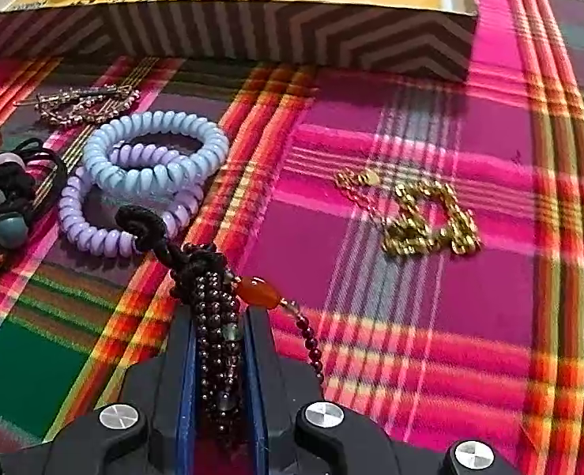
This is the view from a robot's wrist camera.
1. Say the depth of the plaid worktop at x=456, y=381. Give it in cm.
12.8 centimeters
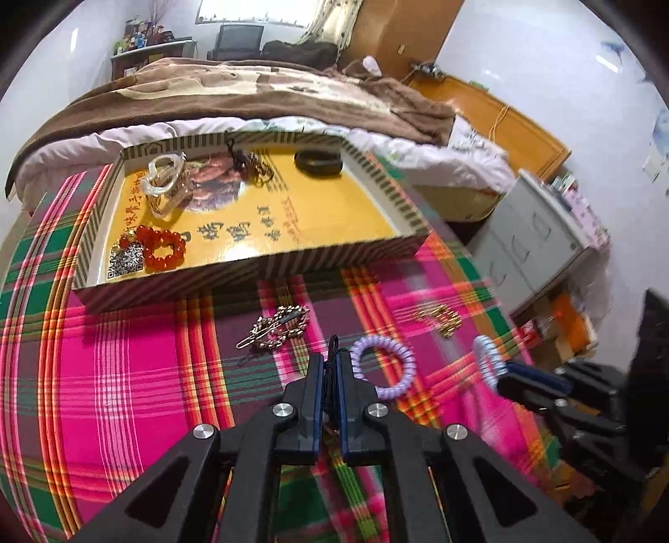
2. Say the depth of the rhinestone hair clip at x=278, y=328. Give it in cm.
18.1 centimeters
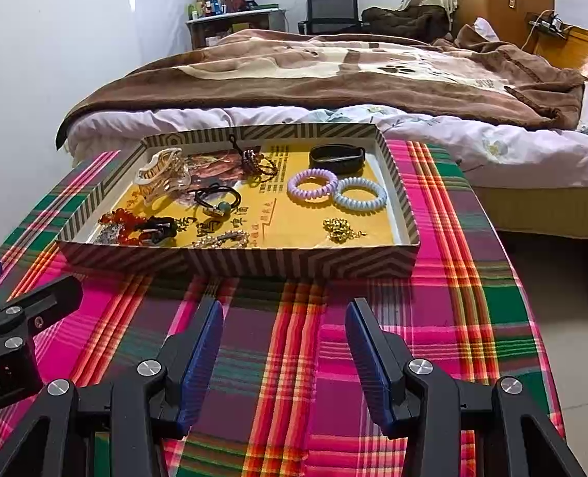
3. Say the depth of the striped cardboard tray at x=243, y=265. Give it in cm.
23.6 centimeters
